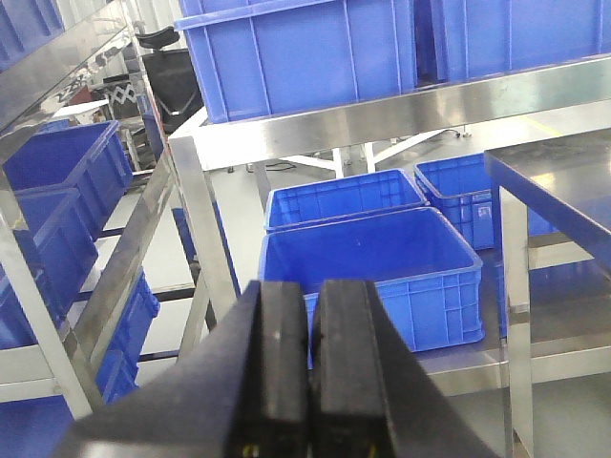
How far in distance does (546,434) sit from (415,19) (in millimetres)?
1011

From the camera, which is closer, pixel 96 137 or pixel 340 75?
pixel 340 75

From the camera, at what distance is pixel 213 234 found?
72.9 centimetres

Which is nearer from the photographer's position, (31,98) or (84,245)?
(31,98)

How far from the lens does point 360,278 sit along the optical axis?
1.12 m

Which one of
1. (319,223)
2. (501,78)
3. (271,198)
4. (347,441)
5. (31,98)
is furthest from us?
(271,198)

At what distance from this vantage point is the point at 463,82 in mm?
678

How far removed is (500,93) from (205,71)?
423 millimetres

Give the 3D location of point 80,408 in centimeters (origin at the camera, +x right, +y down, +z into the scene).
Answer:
(-36.6, 33.8, 80.2)

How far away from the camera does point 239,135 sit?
2.223ft

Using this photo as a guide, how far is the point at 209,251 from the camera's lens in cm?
74.0

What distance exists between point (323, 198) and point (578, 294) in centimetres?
72.7

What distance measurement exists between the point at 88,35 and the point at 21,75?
0.34 m

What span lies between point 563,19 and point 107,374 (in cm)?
109.3

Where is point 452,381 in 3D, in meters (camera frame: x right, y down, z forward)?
(0.283, 0.315, 0.870)

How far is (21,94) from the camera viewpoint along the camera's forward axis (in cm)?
78.7

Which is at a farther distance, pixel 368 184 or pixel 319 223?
pixel 368 184

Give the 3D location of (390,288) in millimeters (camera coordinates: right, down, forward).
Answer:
(170, 144, 855)

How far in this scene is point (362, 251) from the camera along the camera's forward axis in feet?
3.80

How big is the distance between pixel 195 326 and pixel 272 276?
0.41 meters

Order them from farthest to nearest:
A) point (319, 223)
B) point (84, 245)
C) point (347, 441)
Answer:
point (319, 223) → point (84, 245) → point (347, 441)

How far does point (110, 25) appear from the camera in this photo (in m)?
1.24

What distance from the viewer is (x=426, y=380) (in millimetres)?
80
